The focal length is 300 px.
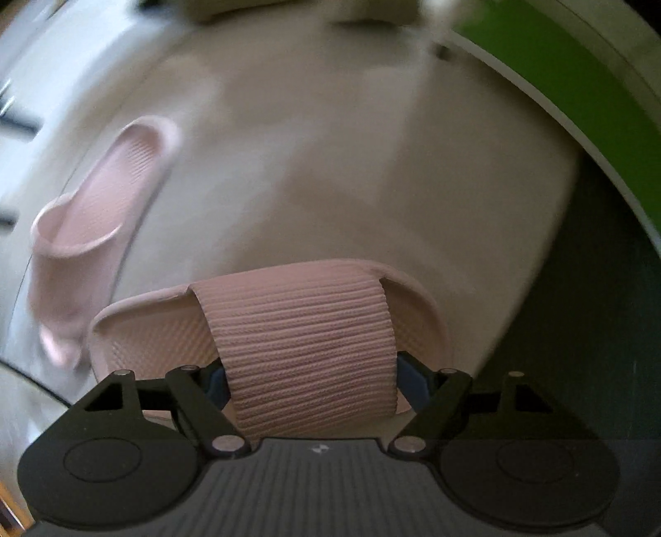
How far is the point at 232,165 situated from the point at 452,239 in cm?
17.7

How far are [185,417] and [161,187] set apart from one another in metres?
0.222

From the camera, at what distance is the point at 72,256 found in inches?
7.26

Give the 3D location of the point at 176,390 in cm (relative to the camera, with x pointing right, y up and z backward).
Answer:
(-4.0, -3.0, -7.7)

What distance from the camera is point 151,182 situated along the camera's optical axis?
22.9 centimetres

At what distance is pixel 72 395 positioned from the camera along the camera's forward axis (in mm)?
219

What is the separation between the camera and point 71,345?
213 mm

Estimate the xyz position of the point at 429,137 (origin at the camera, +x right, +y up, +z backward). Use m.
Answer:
(0.089, 0.117, -0.224)

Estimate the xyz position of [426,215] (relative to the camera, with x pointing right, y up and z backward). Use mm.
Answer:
(79, 49, -218)

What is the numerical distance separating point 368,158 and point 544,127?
0.631 feet

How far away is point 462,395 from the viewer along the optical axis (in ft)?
0.245

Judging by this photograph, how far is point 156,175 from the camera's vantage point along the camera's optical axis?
23.0 centimetres

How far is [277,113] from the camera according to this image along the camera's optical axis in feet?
0.753

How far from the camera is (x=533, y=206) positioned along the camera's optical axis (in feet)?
0.702

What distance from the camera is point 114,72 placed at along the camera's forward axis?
0.244 m

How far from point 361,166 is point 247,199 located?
8.9 centimetres

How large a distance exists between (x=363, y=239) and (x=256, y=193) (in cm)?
8.6

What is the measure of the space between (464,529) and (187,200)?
0.829 feet
